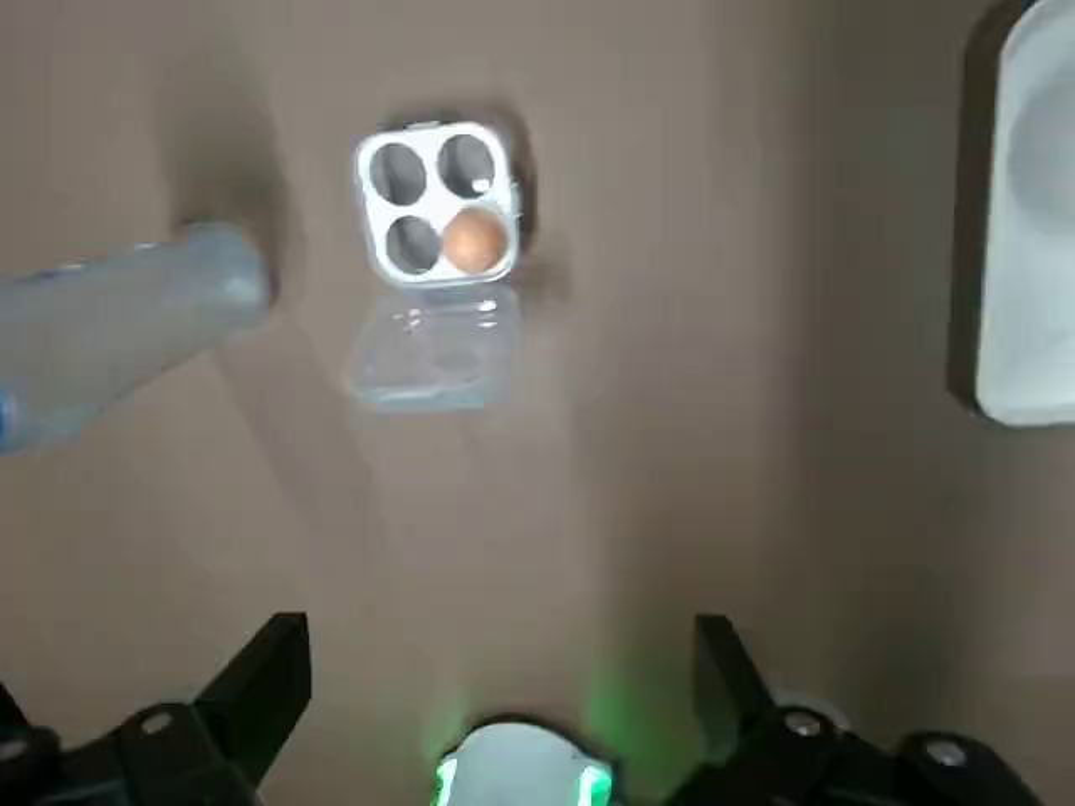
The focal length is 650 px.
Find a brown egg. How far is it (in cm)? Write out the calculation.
Position in the image: (476, 235)
Opposite edges: (453, 263), (499, 217)
Size in the image = sqrt((499 - 453)**2 + (263 - 217)**2) = 65 px
True size ~ 4.2 cm
Depth = focal length * true size / size in the image = 650 * 4.2 / 65 = 42.0 cm
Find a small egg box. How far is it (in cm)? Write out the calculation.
Position in the image: (424, 172)
Opposite edges: (427, 123), (450, 286)
Size in the image = sqrt((450 - 427)**2 + (286 - 123)**2) = 165 px
True size ~ 10.4 cm
Depth = focal length * true size / size in the image = 650 * 10.4 / 165 = 41.0 cm
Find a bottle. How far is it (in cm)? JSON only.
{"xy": [91, 328], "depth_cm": 35.6}
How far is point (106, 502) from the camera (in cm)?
63.8
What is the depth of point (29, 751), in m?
0.090
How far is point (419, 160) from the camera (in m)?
0.427
